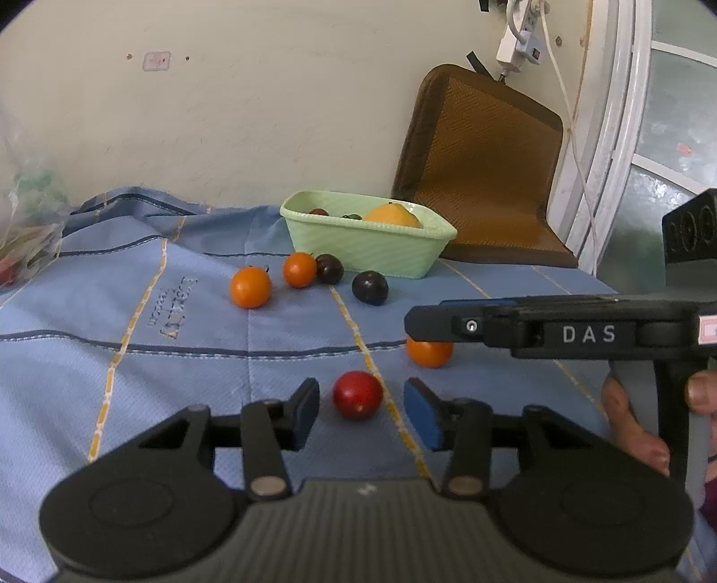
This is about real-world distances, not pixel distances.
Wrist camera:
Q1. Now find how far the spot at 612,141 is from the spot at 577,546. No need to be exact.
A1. around 76 centimeters

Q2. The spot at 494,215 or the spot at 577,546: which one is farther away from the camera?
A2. the spot at 494,215

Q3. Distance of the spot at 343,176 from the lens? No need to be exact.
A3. around 44 centimeters

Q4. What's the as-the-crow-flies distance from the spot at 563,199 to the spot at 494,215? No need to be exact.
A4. around 23 centimeters

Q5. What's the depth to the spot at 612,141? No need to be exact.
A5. around 49 centimeters

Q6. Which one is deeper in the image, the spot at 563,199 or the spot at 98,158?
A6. the spot at 563,199

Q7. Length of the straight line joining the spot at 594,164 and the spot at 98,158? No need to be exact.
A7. around 87 centimeters

